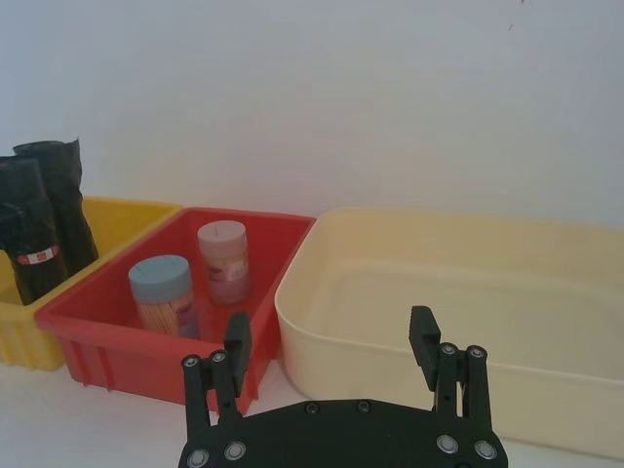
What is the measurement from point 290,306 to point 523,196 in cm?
32.0

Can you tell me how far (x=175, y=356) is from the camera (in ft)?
0.87

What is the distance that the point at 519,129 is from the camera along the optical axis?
434 millimetres

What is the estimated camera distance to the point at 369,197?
20.22 inches

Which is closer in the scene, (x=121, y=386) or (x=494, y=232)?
(x=121, y=386)

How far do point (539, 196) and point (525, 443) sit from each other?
293 millimetres

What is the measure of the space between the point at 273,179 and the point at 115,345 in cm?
31.7

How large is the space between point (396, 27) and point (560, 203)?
282 mm

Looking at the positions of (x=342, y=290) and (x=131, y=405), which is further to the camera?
(x=342, y=290)

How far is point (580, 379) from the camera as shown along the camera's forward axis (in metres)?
0.24

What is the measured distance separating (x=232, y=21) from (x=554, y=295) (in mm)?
492

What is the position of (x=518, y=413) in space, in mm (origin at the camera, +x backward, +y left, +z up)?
(-264, -142, -125)

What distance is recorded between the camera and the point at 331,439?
102mm

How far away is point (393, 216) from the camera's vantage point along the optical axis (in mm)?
467

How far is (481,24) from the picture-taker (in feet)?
1.31

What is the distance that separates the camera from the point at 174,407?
308mm

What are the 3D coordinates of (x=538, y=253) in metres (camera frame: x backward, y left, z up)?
(-0.435, -0.257, -0.023)

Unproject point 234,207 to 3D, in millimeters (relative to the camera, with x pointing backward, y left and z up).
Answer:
(-564, 117, 39)

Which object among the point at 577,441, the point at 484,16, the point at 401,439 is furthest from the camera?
the point at 484,16

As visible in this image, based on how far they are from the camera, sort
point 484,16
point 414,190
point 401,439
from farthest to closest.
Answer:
point 414,190 > point 484,16 > point 401,439

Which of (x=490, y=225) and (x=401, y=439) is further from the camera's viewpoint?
(x=490, y=225)

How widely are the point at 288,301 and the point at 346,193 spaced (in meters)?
0.23

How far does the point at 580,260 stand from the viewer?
424 mm
